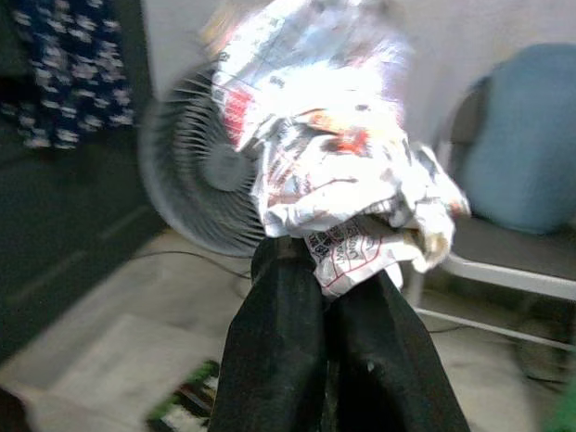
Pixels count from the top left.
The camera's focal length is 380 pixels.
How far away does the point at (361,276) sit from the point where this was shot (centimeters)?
6.3 cm

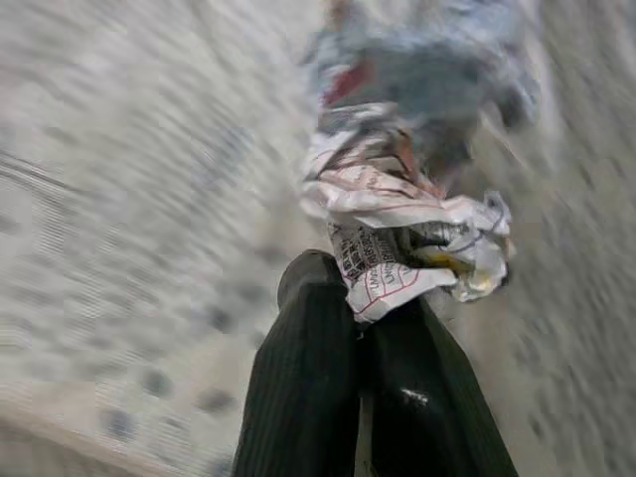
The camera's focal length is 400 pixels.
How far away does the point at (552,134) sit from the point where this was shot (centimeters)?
16.6 cm

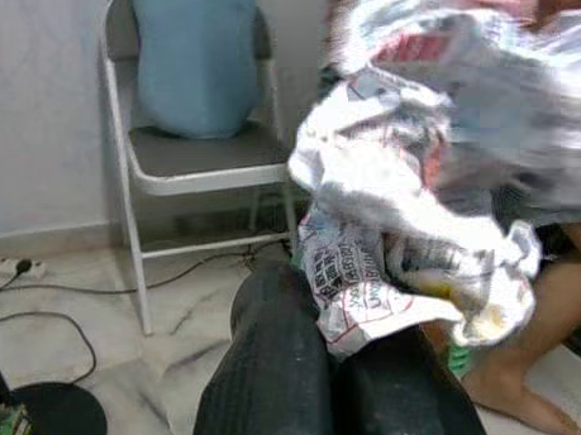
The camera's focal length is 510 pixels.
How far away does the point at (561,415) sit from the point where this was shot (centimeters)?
97.8 cm

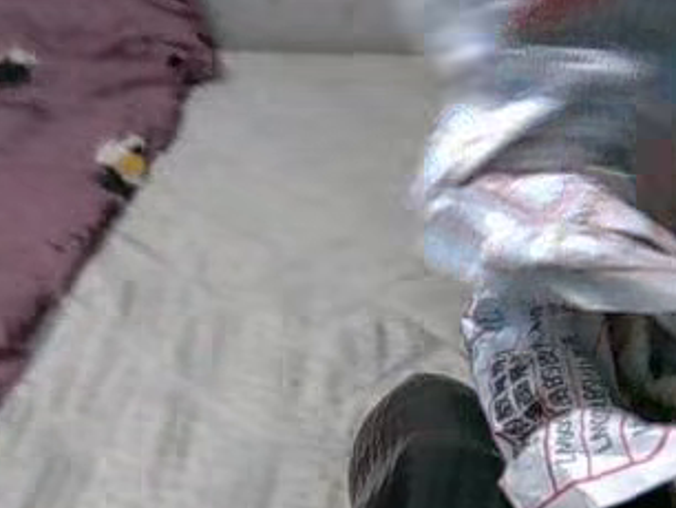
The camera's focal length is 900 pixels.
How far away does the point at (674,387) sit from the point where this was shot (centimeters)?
7.1 cm

